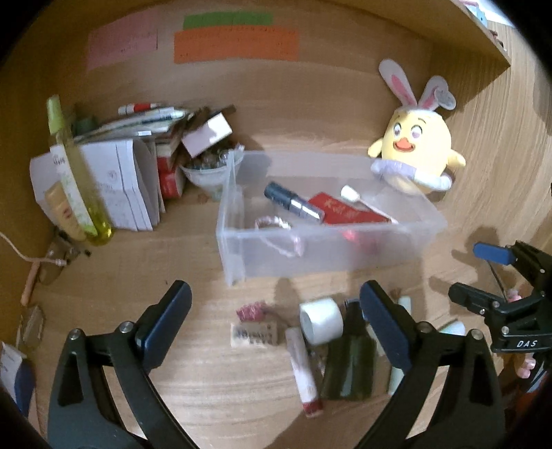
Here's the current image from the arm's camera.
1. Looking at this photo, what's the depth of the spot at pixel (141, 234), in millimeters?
about 255 mm
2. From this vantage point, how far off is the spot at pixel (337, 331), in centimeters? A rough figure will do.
about 15 cm
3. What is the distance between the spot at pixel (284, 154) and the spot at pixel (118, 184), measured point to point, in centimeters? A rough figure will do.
about 22 cm
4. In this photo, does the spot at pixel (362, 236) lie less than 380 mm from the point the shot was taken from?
yes
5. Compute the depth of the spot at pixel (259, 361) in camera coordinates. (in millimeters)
about 155 mm
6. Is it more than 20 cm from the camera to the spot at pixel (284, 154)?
yes
